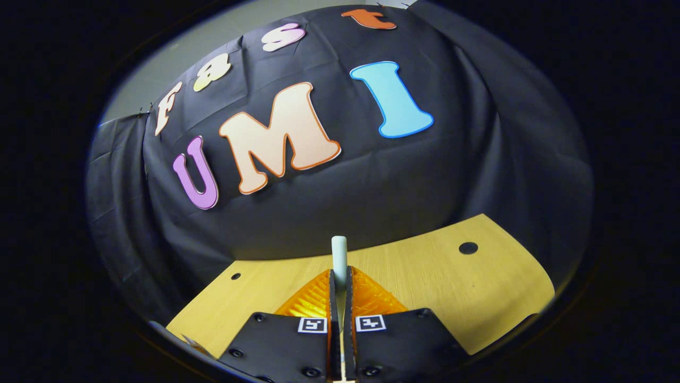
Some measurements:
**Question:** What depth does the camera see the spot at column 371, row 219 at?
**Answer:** 517 millimeters

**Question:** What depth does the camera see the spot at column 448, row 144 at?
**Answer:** 420 millimeters

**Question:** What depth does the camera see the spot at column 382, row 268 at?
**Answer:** 422 millimeters

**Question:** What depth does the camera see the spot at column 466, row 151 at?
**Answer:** 426 millimeters

